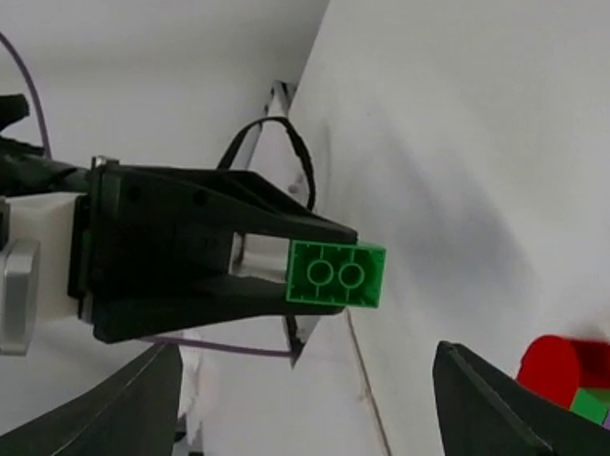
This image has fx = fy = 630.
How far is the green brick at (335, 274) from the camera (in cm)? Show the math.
Real size ≈ 4.7 cm
Edges: (287, 271), (381, 277)
Apparent size = sqrt((381 - 287)^2 + (277 - 271)^2) = 94 px
Depth = focal length * real size / apparent size = 630 * 4.7 / 94 = 31.5 cm
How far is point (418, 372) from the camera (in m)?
0.476
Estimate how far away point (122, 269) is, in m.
0.298
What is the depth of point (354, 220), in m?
0.620
